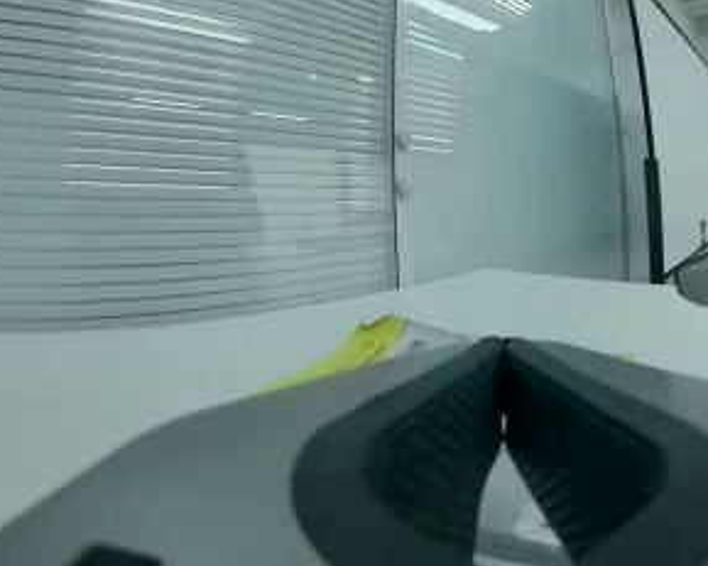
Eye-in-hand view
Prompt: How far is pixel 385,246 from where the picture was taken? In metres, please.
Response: 0.721 m

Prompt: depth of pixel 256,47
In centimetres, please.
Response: 55.0 cm

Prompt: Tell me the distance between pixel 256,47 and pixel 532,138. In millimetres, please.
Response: 747 mm

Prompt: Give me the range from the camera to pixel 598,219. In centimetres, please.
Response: 110.4 cm

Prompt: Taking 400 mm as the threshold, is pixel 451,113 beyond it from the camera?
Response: Yes

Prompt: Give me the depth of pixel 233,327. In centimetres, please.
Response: 56.3 cm

